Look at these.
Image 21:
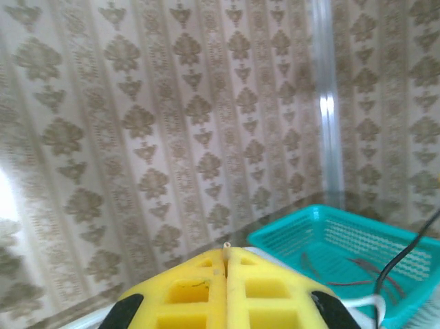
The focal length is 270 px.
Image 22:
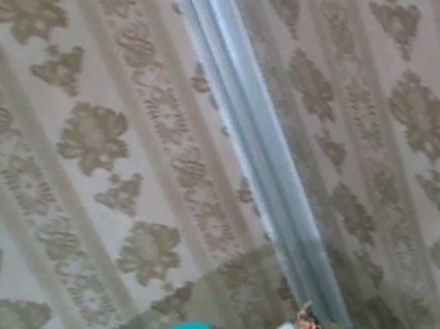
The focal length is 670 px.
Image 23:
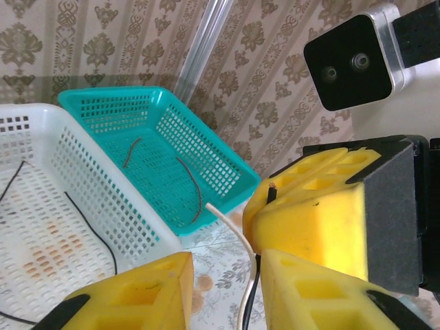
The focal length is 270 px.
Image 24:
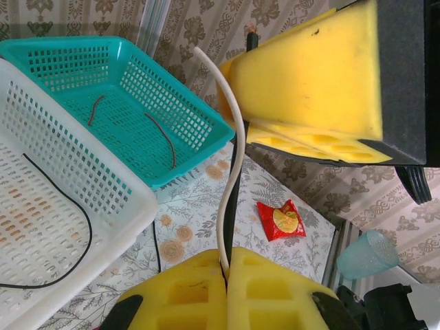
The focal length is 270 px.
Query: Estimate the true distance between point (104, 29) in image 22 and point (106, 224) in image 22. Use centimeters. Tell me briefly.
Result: approx 18.7 cm
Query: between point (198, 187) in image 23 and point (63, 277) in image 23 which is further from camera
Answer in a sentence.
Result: Point (198, 187) in image 23 is deeper.
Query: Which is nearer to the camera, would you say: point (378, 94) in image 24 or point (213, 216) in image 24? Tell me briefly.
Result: Point (378, 94) in image 24.
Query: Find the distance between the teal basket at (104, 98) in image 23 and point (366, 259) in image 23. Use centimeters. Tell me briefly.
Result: About 56.6 cm, straight-line.
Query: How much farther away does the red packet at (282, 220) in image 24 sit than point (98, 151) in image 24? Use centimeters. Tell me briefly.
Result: Around 19.3 cm, I think.
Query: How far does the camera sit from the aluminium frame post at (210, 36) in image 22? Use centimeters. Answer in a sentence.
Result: The camera is 63.0 cm from the aluminium frame post at (210, 36) in image 22.
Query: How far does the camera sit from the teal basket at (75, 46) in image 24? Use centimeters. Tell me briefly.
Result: 51.2 cm, roughly.
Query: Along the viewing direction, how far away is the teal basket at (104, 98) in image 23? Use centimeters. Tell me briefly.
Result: Maybe 54.3 cm.
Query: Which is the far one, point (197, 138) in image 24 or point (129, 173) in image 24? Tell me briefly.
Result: Point (197, 138) in image 24, I'd say.
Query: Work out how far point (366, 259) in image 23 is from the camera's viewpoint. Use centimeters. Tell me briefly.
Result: Approximately 8.6 cm.
